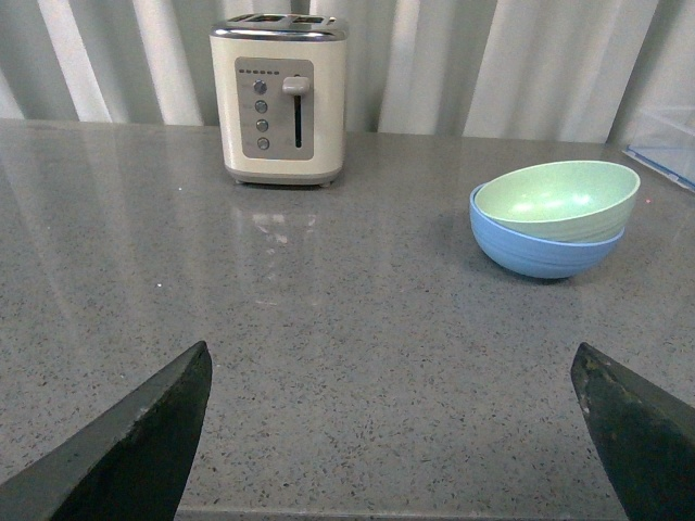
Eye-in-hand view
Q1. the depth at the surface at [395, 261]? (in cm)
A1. roughly 41.6 centimetres

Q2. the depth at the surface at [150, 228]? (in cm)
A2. roughly 45.4 centimetres

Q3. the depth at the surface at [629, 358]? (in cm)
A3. roughly 31.5 centimetres

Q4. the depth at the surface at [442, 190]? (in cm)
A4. roughly 57.1 centimetres

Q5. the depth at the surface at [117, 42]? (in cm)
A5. roughly 72.8 centimetres

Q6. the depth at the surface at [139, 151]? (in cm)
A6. roughly 66.1 centimetres

